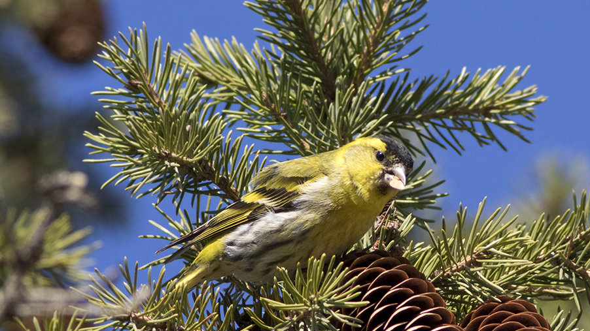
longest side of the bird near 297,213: 12.3 cm
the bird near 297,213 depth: 50.8 cm
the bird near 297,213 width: 4.6 cm
